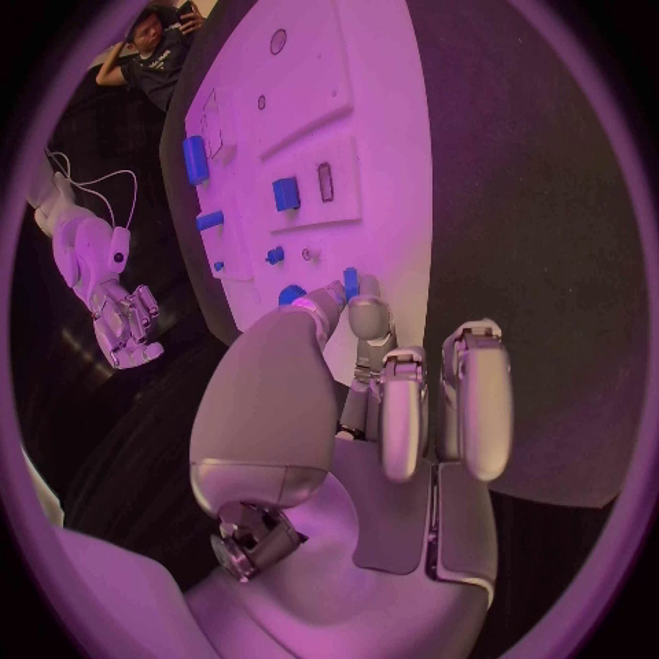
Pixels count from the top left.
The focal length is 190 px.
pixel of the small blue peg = [350, 284]
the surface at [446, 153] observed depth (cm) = 8.4
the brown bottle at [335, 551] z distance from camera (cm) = Not visible
